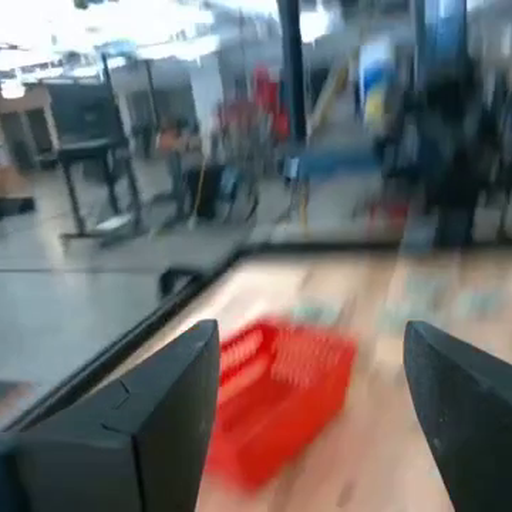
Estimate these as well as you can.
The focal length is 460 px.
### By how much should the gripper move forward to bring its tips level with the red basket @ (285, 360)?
21.9 centimeters along the approach axis.

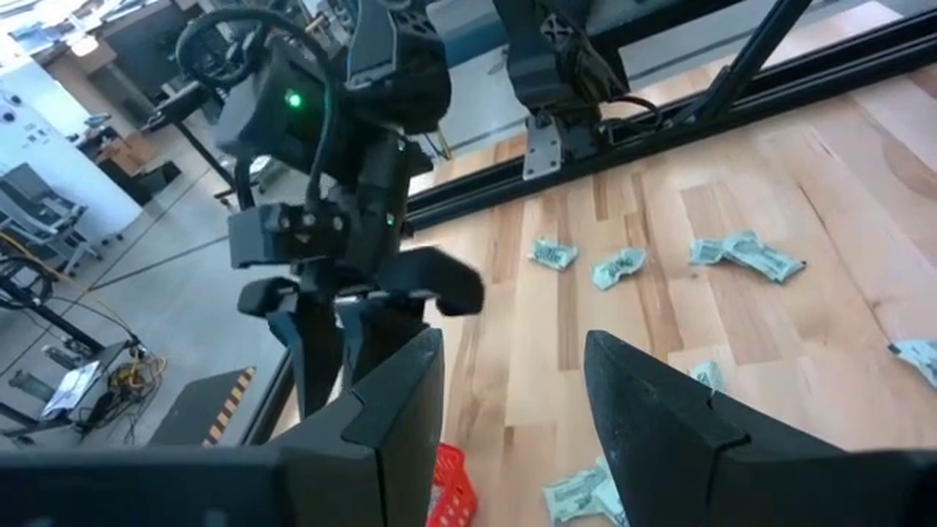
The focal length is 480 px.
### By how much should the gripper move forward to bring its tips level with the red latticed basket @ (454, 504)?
13.9 centimeters along the approach axis.

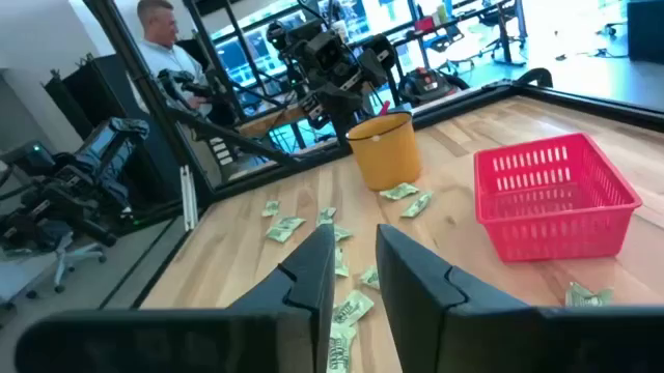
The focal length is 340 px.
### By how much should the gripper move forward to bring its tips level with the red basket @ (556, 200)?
23.6 centimeters along the approach axis.

